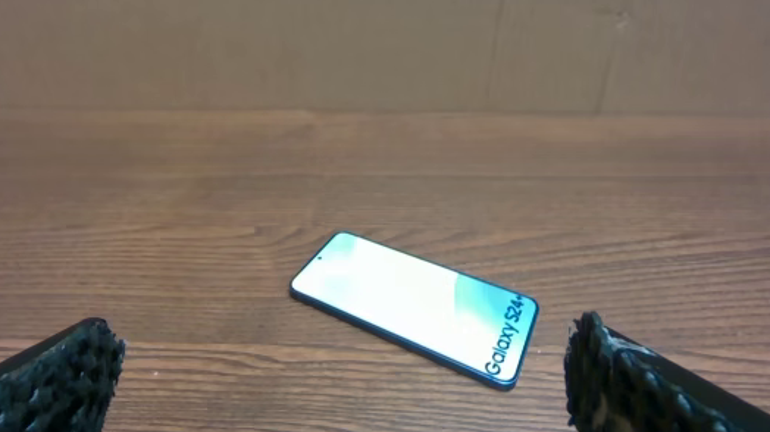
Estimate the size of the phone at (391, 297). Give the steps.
Actual size ≈ 15.6 cm
Edge pixels: (305, 266), (527, 347)
Size in pixels = √((527 - 305)² + (347 - 266)²) = 236 px
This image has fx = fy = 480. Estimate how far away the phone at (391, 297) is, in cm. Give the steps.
Depth = focal length × actual size / size in pixels = 480 × 15.6 / 236 = 31.7 cm
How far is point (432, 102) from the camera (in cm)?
61.2
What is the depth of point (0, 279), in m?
0.348
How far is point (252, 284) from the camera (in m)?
0.344
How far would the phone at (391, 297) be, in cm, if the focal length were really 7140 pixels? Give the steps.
Depth = focal length × actual size / size in pixels = 7140 × 15.6 / 236 = 472.0 cm
